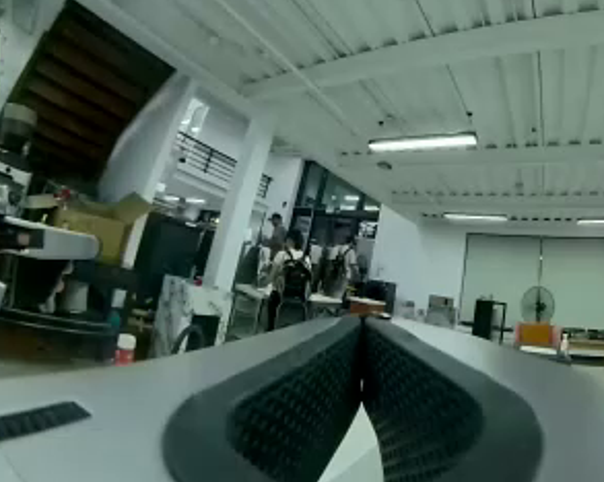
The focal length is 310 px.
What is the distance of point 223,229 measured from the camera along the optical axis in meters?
3.33

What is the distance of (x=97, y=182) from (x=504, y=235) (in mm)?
6968

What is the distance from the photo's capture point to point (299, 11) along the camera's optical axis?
1.92 metres

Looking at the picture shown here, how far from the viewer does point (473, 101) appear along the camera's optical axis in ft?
7.91

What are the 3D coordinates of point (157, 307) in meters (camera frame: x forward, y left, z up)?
(2.995, 1.363, -0.660)

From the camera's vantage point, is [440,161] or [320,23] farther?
[440,161]

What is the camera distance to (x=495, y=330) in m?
5.65

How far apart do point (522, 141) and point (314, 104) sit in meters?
2.44

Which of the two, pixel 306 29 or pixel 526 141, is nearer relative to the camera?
pixel 306 29

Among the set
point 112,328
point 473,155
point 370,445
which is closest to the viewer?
point 370,445

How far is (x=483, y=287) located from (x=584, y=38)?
17.814ft

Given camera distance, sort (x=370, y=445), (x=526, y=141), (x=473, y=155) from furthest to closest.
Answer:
(x=473, y=155)
(x=526, y=141)
(x=370, y=445)

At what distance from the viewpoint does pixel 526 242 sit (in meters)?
5.21

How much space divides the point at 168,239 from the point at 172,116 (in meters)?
1.21

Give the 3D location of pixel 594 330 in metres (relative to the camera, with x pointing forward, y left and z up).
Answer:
(4.269, -5.141, -2.008)

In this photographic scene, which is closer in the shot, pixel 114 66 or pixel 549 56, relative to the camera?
pixel 549 56

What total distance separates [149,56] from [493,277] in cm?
664.1

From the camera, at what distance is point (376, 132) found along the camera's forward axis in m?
3.55

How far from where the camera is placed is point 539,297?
5001 mm

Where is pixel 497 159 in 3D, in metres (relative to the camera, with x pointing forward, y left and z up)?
(3.121, -2.307, 0.888)

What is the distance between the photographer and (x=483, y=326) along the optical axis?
5753 millimetres

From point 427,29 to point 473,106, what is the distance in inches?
42.36

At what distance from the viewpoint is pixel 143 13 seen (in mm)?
2274
